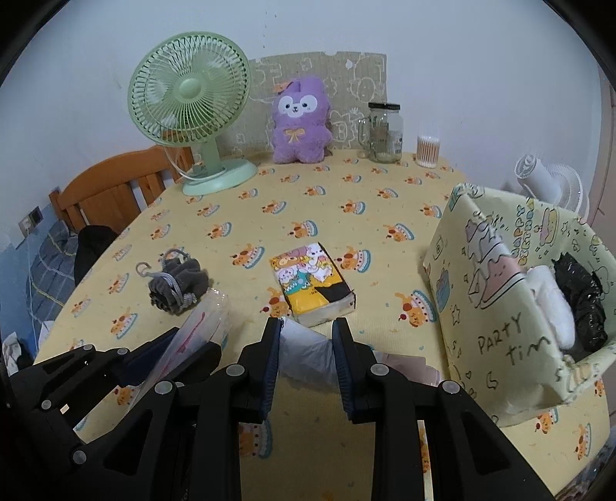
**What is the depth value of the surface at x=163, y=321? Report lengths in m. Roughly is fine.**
Approximately 0.20 m

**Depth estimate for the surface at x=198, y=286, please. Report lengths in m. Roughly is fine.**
Approximately 0.21 m

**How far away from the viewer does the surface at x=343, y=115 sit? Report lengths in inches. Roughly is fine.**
Approximately 20 in

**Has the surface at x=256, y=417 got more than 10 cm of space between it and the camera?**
No

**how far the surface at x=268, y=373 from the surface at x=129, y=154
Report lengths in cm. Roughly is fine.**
Approximately 84 cm

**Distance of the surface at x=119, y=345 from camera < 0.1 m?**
No

